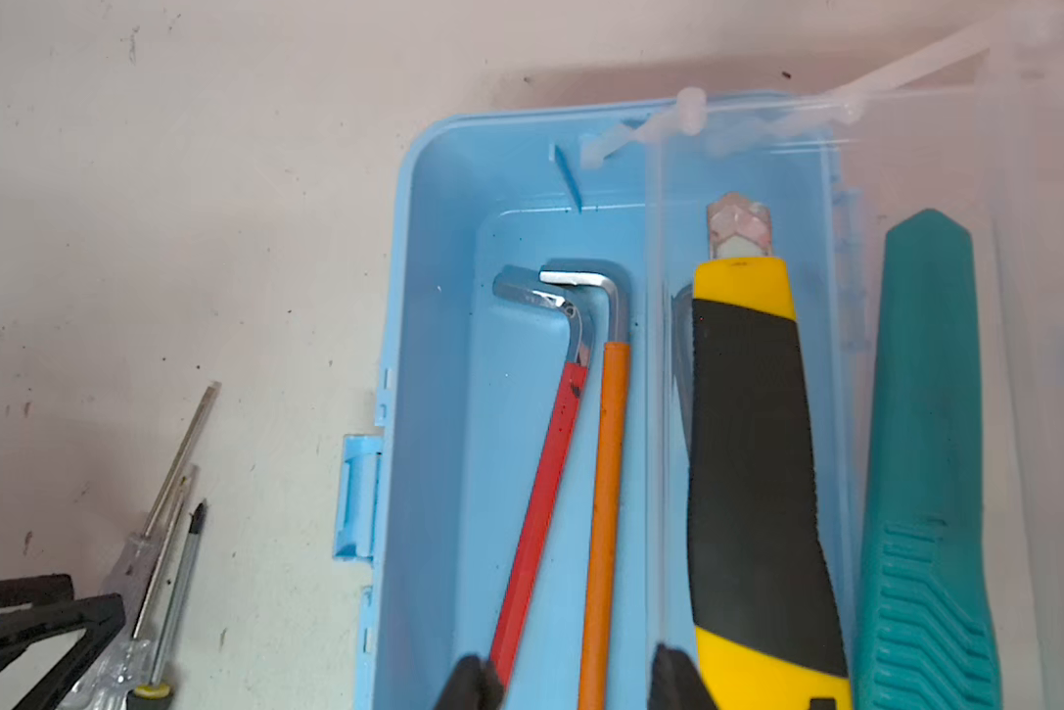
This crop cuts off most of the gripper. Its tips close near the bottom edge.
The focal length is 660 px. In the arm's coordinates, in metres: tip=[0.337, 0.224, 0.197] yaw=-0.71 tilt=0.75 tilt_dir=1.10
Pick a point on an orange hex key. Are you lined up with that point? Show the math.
Orange hex key: at (599, 543)
Where the gripper would land if lowered vertically: (650, 566)
Error right in the picture ≈ -0.020 m
Error up in the picture ≈ 0.009 m
Picture right, in the arm's axes = (cos(yaw), sin(yaw)) = (cos(-0.71), sin(-0.71)) = (0.758, -0.652)
Picture up, in the arm's axes = (-sin(yaw), cos(yaw)) = (0.652, 0.758)
Move = error right · picture right + error up · picture up = -0.020 · (0.758, -0.652) + 0.009 · (0.652, 0.758) = (-0.009, 0.020) m
Goal = tip + move = (0.337, 0.224) + (-0.009, 0.020) = (0.328, 0.244) m
Length of the move = √((-0.009)² + 0.020²) = 0.022 m
Lined up (within 0.02 m)? 0.022 ≥ 0.02, so no
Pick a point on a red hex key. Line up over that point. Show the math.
Red hex key: at (532, 523)
Where the gripper would land if lowered vertically: (650, 566)
Error right in the picture ≈ -0.047 m
Error up in the picture ≈ 0.016 m
Picture right, in the arm's axes = (cos(yaw), sin(yaw)) = (cos(-0.71), sin(-0.71)) = (0.758, -0.652)
Picture up, in the arm's axes = (-sin(yaw), cos(yaw)) = (0.652, 0.758)
Move = error right · picture right + error up · picture up = -0.047 · (0.758, -0.652) + 0.016 · (0.652, 0.758) = (-0.025, 0.043) m
Goal = tip + move = (0.337, 0.224) + (-0.025, 0.043) = (0.312, 0.267) m
Length of the move = √((-0.025)² + 0.043²) = 0.050 m
Already lined up (within 0.02 m)? 0.050 ≥ 0.02, so no
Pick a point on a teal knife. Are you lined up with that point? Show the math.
Teal knife: at (929, 523)
Where the gripper would land if lowered vertically: (650, 566)
Error right in the picture ≈ 0.082 m
Error up in the picture ≈ 0.019 m
Picture right, in the arm's axes = (cos(yaw), sin(yaw)) = (cos(-0.71), sin(-0.71)) = (0.758, -0.652)
Picture up, in the arm's axes = (-sin(yaw), cos(yaw)) = (0.652, 0.758)
Move = error right · picture right + error up · picture up = 0.082 · (0.758, -0.652) + 0.019 · (0.652, 0.758) = (0.075, -0.039) m
Goal = tip + move = (0.337, 0.224) + (0.075, -0.039) = (0.412, 0.185) m
Length of the move = √(0.075² + (-0.039)²) = 0.085 m
Lined up (within 0.02 m)? 0.085 ≥ 0.02, so no
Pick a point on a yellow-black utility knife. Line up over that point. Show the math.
Yellow-black utility knife: at (763, 503)
Where the gripper would land if lowered vertically: (650, 566)
Error right in the picture ≈ 0.039 m
Error up in the picture ≈ 0.024 m
Picture right, in the arm's axes = (cos(yaw), sin(yaw)) = (cos(-0.71), sin(-0.71)) = (0.758, -0.652)
Picture up, in the arm's axes = (-sin(yaw), cos(yaw)) = (0.652, 0.758)
Move = error right · picture right + error up · picture up = 0.039 · (0.758, -0.652) + 0.024 · (0.652, 0.758) = (0.045, -0.007) m
Goal = tip + move = (0.337, 0.224) + (0.045, -0.007) = (0.382, 0.217) m
Length of the move = √(0.045² + (-0.007)²) = 0.046 m
Already lined up (within 0.02 m)? 0.046 ≥ 0.02, so no
